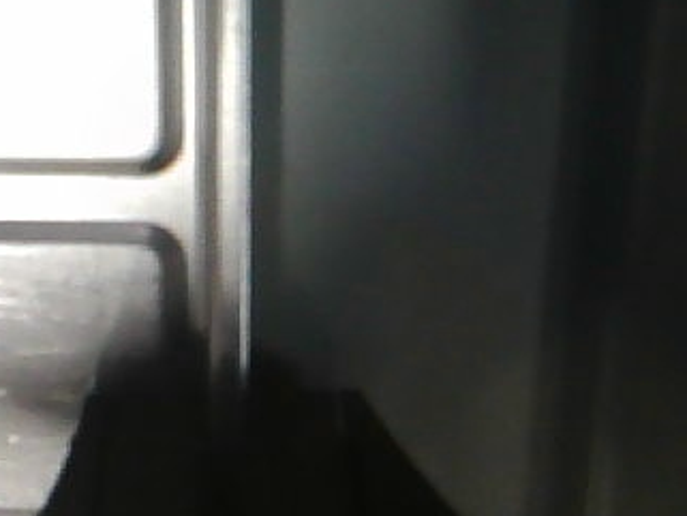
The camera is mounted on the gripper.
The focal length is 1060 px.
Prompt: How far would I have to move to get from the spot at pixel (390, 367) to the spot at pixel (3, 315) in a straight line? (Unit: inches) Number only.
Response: 1.9

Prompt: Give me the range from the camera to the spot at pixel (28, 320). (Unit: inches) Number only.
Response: 4.9

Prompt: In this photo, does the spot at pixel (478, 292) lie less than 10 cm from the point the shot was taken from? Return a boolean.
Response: false

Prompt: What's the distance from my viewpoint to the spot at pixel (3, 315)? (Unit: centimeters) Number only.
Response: 12.5

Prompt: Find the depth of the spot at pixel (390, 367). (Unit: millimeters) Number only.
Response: 137

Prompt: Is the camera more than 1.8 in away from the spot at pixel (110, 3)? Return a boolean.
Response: true

